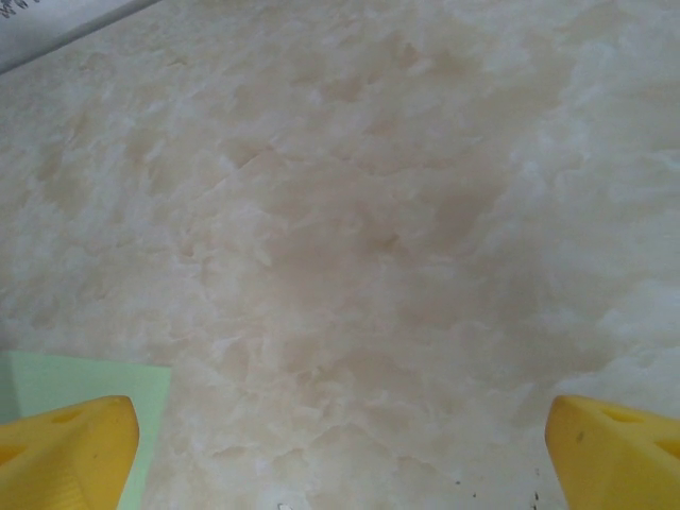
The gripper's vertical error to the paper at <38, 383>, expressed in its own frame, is 15.4 centimeters down.
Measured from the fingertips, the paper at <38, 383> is 33.3 centimeters away.
